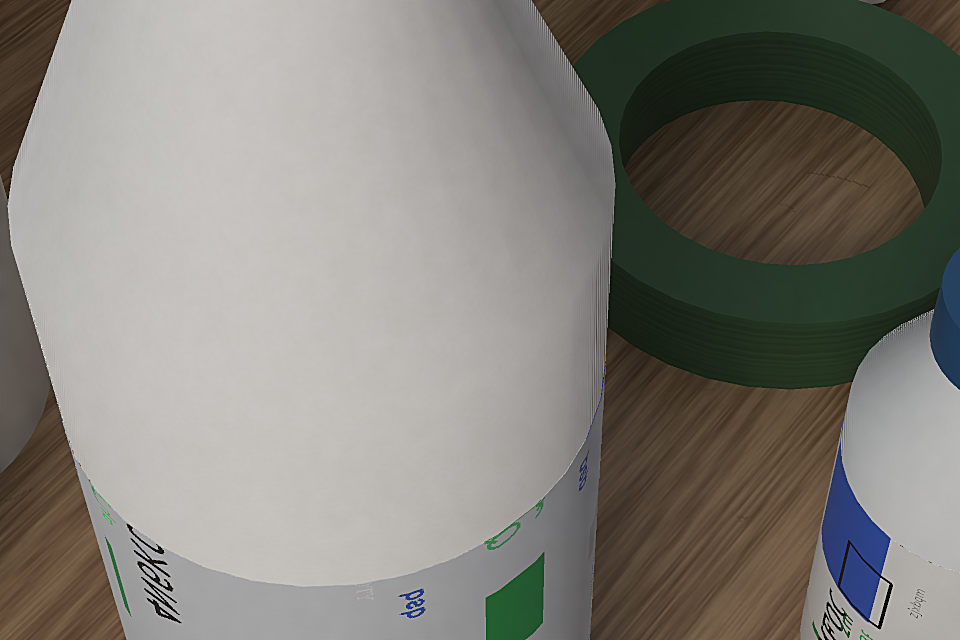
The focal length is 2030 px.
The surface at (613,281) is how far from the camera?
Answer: 0.463 m
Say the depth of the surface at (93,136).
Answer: 0.226 m
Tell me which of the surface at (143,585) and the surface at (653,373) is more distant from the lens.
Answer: the surface at (653,373)
